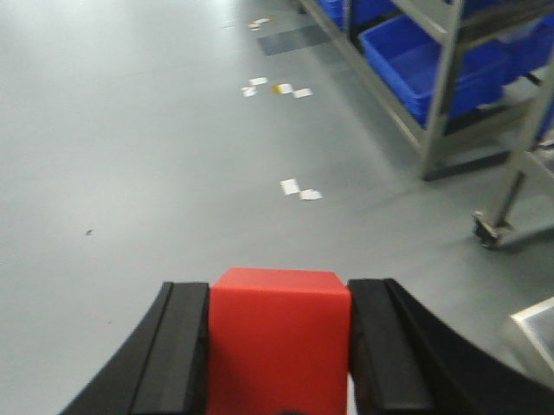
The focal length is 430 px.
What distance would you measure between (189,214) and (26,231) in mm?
799

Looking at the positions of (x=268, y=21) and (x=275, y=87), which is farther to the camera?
(x=268, y=21)

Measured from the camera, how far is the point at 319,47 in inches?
82.62

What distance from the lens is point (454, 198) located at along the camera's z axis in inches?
52.23

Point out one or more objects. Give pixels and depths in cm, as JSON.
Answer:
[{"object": "red cube", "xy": [279, 347], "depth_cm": 10.5}, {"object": "floor", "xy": [131, 130], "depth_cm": 171.3}]

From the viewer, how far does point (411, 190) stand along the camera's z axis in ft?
4.51

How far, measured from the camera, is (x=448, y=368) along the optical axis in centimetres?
7.6

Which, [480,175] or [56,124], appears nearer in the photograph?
[480,175]

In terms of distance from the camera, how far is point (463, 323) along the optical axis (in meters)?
1.11

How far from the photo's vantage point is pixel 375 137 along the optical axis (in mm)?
1484

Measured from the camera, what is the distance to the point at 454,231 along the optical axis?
1.28 meters

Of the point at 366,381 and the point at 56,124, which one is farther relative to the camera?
the point at 56,124

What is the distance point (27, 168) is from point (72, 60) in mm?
835

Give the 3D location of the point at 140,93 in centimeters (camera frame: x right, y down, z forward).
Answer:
(-58.9, -42.7, 185.3)

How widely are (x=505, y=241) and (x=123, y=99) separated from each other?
1.53 m

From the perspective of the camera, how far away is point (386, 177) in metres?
1.41

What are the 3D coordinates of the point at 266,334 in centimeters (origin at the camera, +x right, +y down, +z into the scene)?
(-0.3, 3.4, 10.4)

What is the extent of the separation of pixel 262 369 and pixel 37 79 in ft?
9.18
